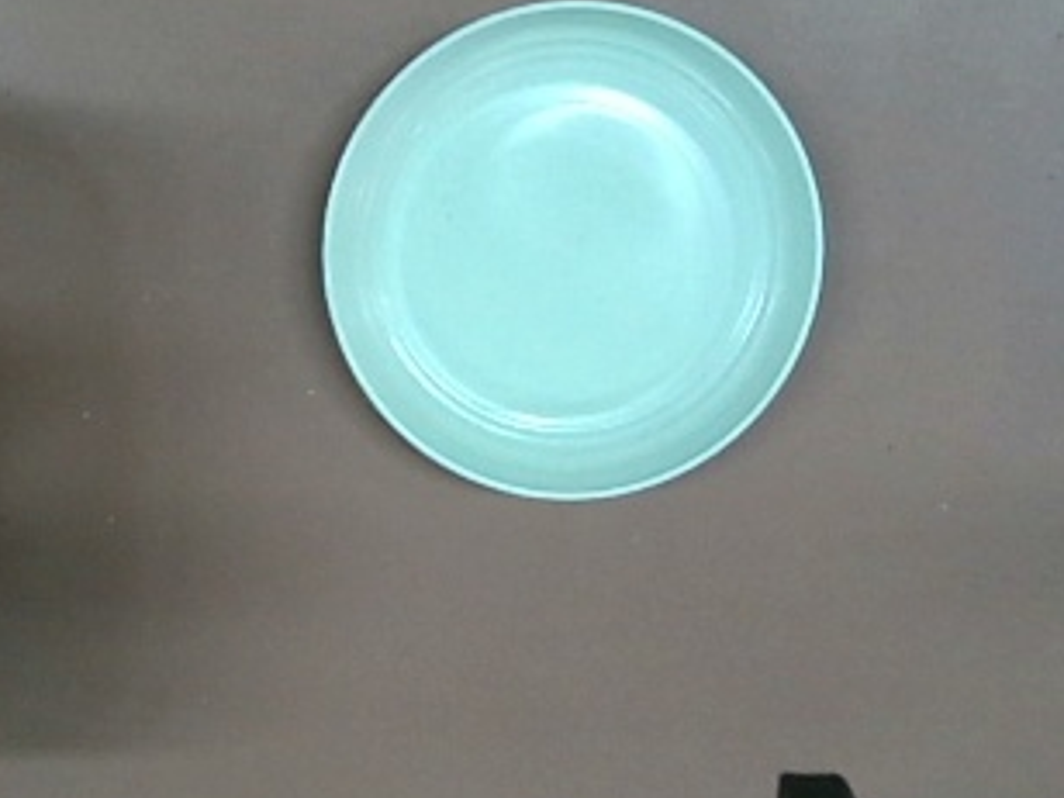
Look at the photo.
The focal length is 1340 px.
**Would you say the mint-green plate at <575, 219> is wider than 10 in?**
No.

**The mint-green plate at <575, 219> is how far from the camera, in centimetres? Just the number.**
54.5

